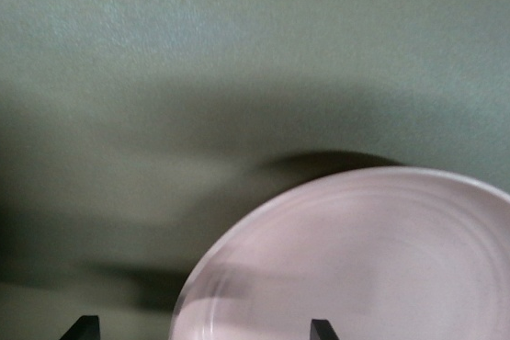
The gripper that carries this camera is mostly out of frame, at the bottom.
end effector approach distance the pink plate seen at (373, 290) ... 1.0 in.
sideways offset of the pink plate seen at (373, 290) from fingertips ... Right: 3.4 in.
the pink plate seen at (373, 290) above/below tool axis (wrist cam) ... Up: 0.5 in.
